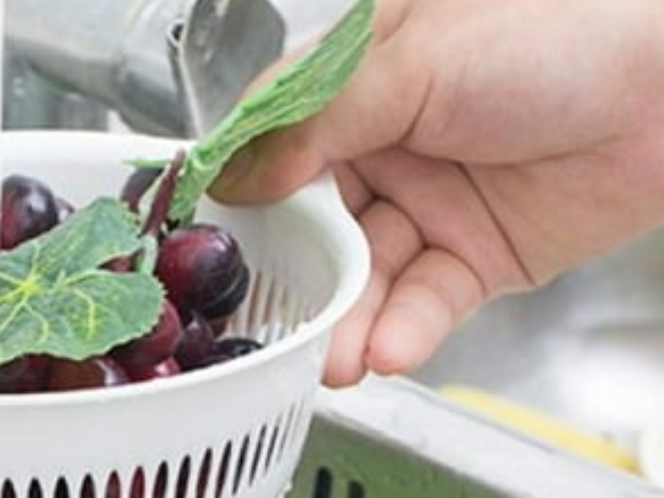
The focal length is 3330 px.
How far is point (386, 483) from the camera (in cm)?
114.5
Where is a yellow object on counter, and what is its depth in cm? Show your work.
Pixel: (542, 426)
Endpoints: (443, 388), (635, 465)
Apparent span = sqrt((635 - 443)**2 + (465 - 388)**2) = 207 px
True span ~ 8.6 cm
Depth = focal length * true span / apparent span = 3330 * 8.6 / 207 = 138.3 cm
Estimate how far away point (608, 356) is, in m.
1.568
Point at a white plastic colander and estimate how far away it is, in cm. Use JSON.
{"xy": [28, 458], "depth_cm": 92.3}
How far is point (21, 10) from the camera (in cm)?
118.5
